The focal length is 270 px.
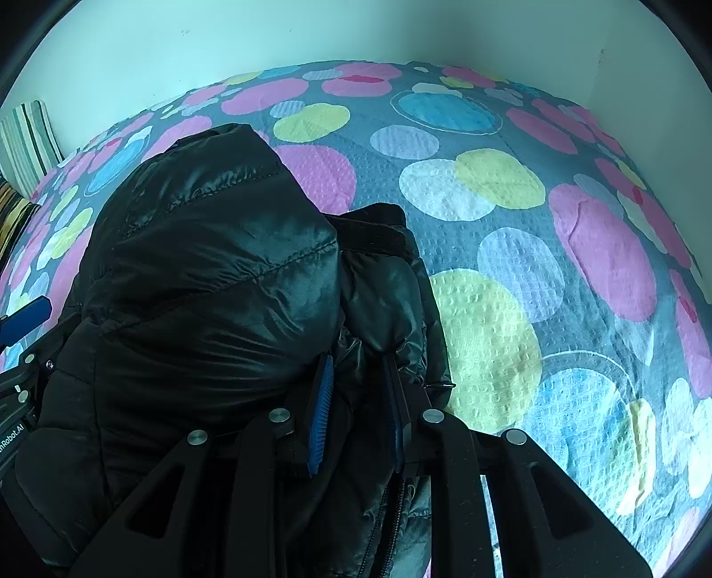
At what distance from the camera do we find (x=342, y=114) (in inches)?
11.37

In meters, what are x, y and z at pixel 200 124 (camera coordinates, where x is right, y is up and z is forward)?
(-0.254, 0.276, 0.314)

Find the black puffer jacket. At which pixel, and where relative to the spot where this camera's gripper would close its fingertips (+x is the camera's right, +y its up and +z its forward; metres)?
(213, 276), offset (-0.052, 0.044, -0.043)

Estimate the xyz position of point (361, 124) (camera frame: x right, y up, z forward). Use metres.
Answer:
(0.001, 0.202, 0.273)

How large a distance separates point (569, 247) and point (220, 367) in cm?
25.3

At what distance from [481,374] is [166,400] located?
14.9 centimetres

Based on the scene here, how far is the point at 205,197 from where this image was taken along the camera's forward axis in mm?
93

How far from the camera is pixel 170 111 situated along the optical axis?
384mm

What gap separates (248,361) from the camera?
0.294 ft

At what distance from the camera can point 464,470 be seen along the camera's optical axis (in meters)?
0.052

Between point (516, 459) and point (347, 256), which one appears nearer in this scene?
point (516, 459)

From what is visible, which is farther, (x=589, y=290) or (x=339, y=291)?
(x=589, y=290)

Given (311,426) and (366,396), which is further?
(366,396)

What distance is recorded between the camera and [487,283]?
0.163 metres

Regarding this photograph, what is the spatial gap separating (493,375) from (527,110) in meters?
0.494

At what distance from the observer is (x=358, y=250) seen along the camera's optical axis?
0.415 ft

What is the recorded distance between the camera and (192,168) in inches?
3.70

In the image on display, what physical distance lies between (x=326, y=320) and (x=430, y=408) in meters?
0.053
